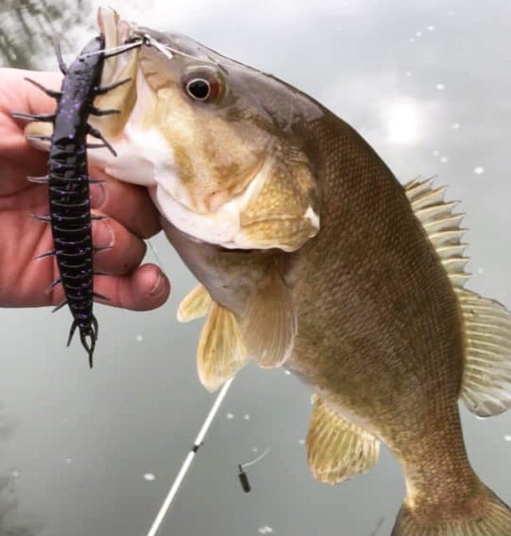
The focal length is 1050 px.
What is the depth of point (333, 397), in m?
0.49
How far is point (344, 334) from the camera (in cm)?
46.2
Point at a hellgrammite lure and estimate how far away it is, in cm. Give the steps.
Position in the image: (75, 184)
Opposite edges: (89, 363), (94, 37)
Span in pixels = √((94 − 89)² + (363 − 37)²) = 326 px
True span ≈ 11.5 cm
Distance = focal length × true span ÷ span in pixels = 1050 × 11.5 ÷ 326 = 37.0 cm
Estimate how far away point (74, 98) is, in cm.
36.8
